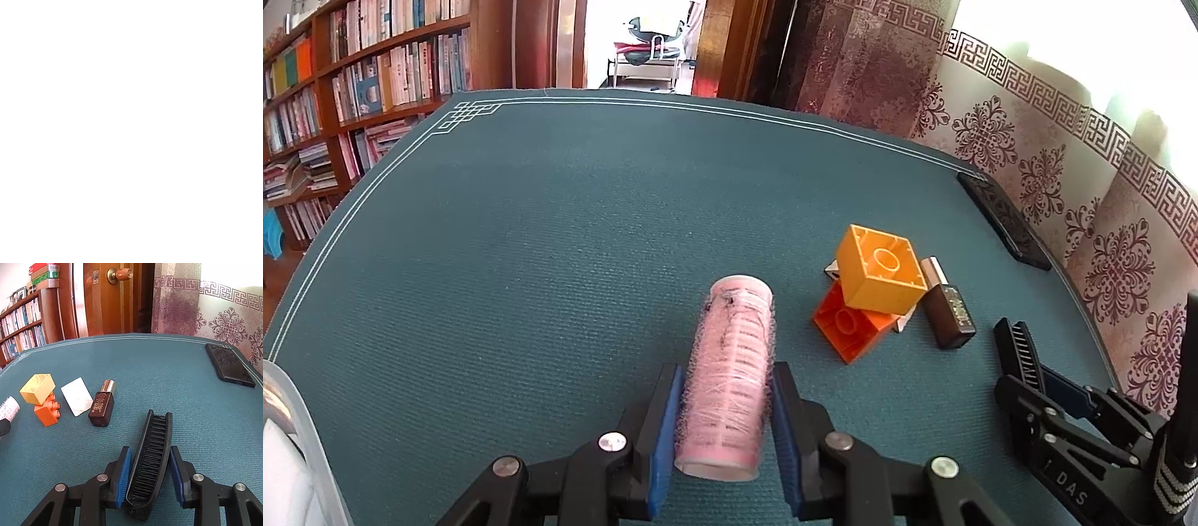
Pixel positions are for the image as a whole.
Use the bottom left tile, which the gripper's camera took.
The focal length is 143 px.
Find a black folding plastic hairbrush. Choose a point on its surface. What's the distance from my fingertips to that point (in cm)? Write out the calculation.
Where the fingertips would meet: pixel (149, 453), depth ≈ 12.9 cm
Black folding plastic hairbrush: pixel (153, 461), depth ≈ 11.0 cm
Forward = object depth - fingertip depth = 11.0 - 12.9 = -1.9 cm
Right of the fingertips ≈ 0.3 cm
Down from the fingertips ≈ 0.1 cm
Straight-line distance = √(forward² + right² + down²) = √((-1.9)² + 0.3² + 0.1²) = 1.9 cm
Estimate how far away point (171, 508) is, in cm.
9.6
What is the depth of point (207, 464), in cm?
12.1
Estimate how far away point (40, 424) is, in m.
0.151
